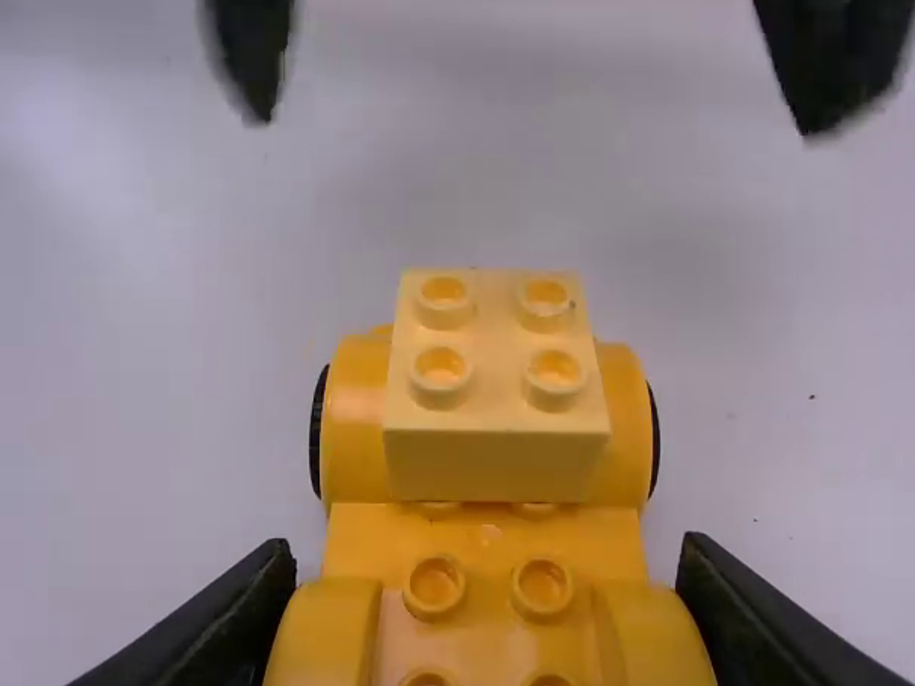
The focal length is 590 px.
The distance from the fingertips to the yellow block at pixel column 493, row 392 is 0.030 m.
